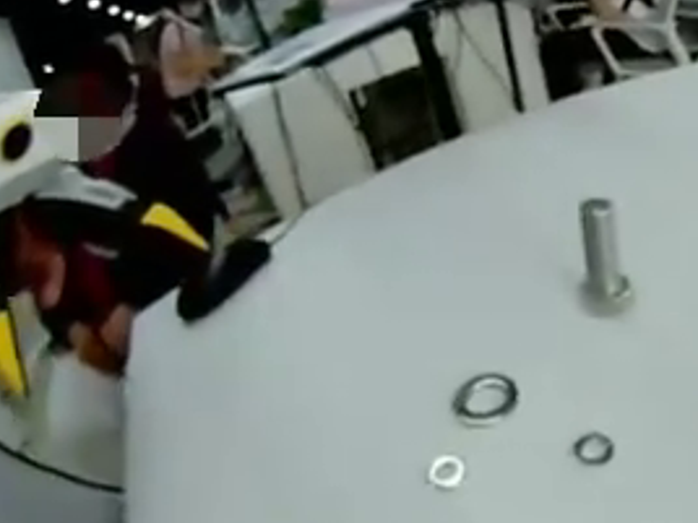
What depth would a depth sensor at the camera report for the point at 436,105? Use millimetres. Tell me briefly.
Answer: 1001 millimetres, roughly.
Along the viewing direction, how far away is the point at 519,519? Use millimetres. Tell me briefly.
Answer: Around 205 millimetres.
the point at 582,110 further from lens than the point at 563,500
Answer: Yes
